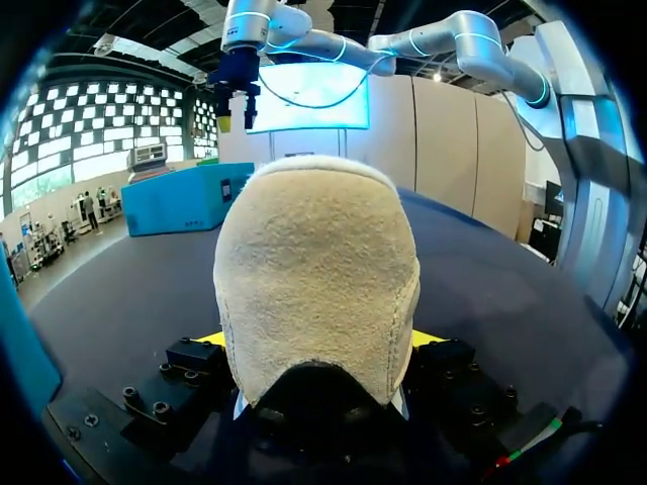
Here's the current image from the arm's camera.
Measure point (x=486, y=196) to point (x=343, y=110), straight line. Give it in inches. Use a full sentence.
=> As the crow flies, point (x=486, y=196) to point (x=343, y=110) is 76.2 inches.
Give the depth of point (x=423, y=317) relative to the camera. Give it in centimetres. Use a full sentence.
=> Looking through the camera, point (x=423, y=317) is about 16.2 centimetres away.
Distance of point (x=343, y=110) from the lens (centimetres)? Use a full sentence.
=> Looking through the camera, point (x=343, y=110) is about 152.8 centimetres away.
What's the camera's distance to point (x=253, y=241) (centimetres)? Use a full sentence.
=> The range from the camera to point (x=253, y=241) is 6.2 centimetres.
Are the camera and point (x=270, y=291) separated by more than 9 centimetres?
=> no
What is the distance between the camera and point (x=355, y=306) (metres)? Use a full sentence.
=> Relative to the camera, point (x=355, y=306) sits at a depth of 0.062 metres.
